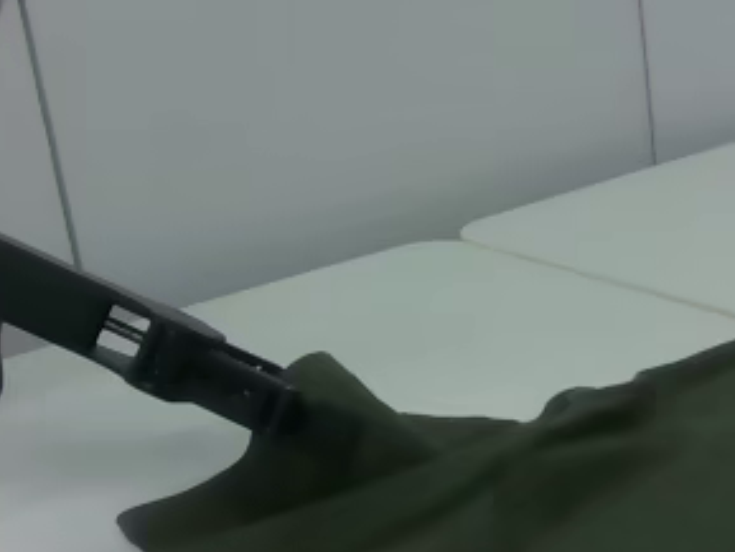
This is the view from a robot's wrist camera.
Which is nearest the camera out of the spot at pixel (713,438) and the spot at pixel (611,186)? Answer in a sentence.
Checking the spot at pixel (713,438) against the spot at pixel (611,186), the one with less depth is the spot at pixel (713,438).
How far does the spot at pixel (334,230) lie from the point of view of this shot? Answer in a sentence.
As far as I can tell, the spot at pixel (334,230) is 0.924 m from the camera.
What depth does the camera see the spot at pixel (733,80) at? Answer in a sentence.
The z-distance from the camera to the spot at pixel (733,80) is 1.043 m.
Which object, the spot at pixel (471,288) or the spot at pixel (438,207), has more distance to the camera? Answer in a sentence.
Of the pair the spot at pixel (471,288) and the spot at pixel (438,207), the one farther out is the spot at pixel (438,207).
